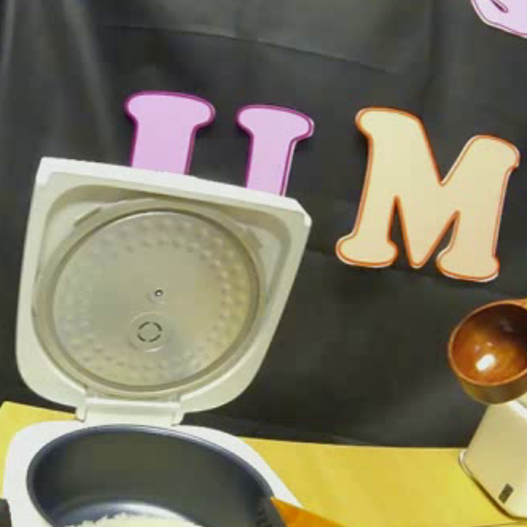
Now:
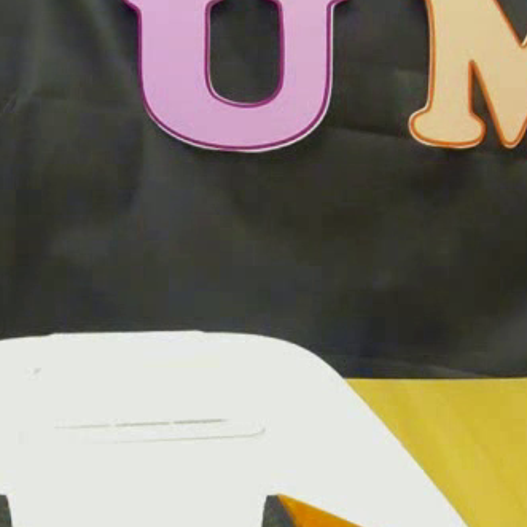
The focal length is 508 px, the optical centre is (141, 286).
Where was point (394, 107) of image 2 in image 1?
[326, 231]
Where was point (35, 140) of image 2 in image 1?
hidden
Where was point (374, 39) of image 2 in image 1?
[322, 173]
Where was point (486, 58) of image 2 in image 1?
[409, 193]
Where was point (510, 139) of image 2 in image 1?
[417, 261]
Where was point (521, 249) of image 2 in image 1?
[416, 345]
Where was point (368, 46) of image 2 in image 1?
[315, 180]
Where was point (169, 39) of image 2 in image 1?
[157, 152]
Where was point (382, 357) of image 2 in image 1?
[295, 426]
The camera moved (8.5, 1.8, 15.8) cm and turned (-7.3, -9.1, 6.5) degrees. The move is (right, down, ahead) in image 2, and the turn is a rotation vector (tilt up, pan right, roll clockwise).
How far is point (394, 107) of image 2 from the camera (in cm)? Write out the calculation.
Match in image 1: (326, 231)
Lens distortion: too large to triangulate
Estimated depth ≈ 56.4 cm
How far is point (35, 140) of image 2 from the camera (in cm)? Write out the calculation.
Match in image 1: hidden, so can't triangulate
Estimated depth ≈ 65.3 cm
